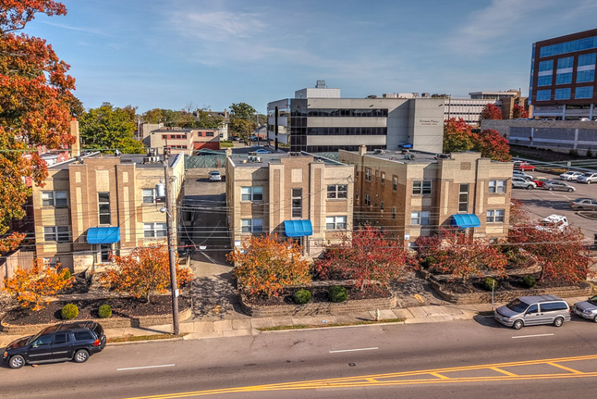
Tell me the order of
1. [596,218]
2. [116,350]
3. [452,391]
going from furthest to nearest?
1. [596,218]
2. [116,350]
3. [452,391]

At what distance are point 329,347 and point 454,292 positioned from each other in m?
12.5

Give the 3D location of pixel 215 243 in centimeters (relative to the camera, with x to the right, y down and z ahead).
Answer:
(-778, 417, 4404)

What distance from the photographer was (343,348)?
2615 centimetres

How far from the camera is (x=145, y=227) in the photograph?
119 ft

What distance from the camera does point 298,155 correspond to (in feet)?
134

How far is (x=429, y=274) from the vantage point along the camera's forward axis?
121 feet

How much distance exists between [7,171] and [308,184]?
21.0 metres

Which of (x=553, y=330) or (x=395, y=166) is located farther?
(x=395, y=166)

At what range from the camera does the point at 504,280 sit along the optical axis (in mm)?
35913

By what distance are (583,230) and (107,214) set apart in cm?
4599

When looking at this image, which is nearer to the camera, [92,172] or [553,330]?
[553,330]

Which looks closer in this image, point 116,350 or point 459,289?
point 116,350

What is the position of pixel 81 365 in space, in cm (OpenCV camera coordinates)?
(-1110, 847, 2398)

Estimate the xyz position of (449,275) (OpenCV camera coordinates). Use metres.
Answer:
(11.66, 5.85, 36.13)

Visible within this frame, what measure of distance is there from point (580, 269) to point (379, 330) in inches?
699

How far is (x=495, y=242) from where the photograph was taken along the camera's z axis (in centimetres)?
3891

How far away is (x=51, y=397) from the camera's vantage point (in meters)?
20.8

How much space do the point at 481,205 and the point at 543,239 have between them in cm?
714

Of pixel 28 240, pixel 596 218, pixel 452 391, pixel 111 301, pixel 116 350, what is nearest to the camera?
pixel 452 391

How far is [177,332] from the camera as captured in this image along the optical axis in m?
27.5

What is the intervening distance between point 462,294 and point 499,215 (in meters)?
12.3

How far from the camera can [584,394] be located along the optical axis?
835 inches
